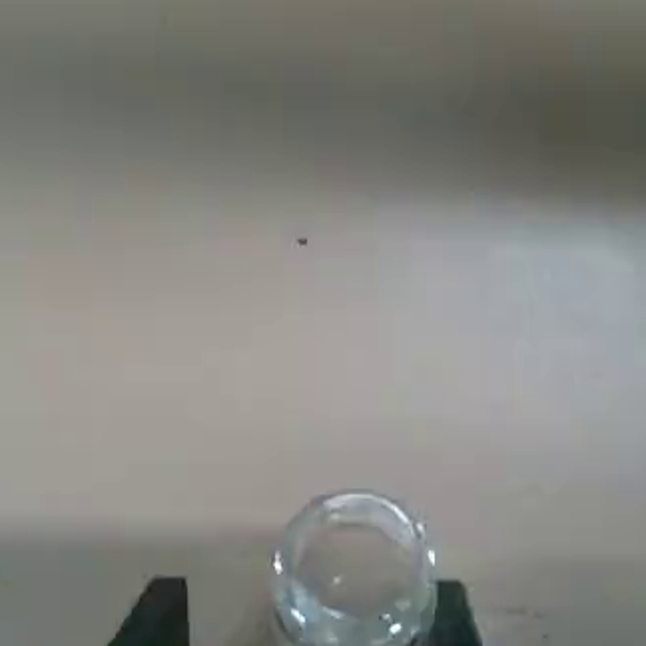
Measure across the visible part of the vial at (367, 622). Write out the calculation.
Physical size ~ 2.6 cm
Endpoints: (275, 627), (431, 619)
Size in the image = sqrt((431 - 275)**2 + (627 - 619)**2) = 156 px
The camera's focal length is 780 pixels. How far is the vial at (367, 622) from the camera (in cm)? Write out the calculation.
Depth = focal length * physical size / size in the image = 780 * 2.6 / 156 = 13.0 cm
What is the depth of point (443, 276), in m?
0.241
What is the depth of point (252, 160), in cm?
27.0
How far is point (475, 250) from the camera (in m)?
0.248
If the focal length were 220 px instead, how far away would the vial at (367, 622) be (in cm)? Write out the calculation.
Depth = focal length * physical size / size in the image = 220 * 2.6 / 156 = 3.7 cm
